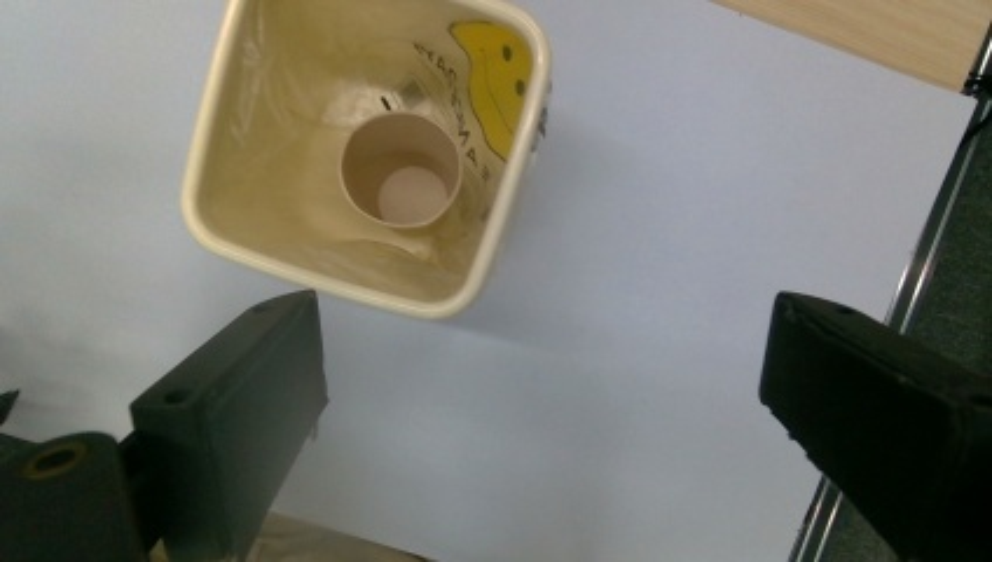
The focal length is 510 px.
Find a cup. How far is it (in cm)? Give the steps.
Pixel: (401, 162)
Edges: (340, 170), (459, 170)
Size in the image = 459 - 340 = 119 px
Actual size ≈ 8.4 cm
Depth = focal length × actual size / size in the image = 510 × 8.4 / 119 = 36.0 cm
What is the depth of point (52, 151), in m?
0.38
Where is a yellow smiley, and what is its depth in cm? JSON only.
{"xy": [497, 52], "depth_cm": 28.1}
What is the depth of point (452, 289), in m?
0.28
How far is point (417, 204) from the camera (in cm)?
38.9
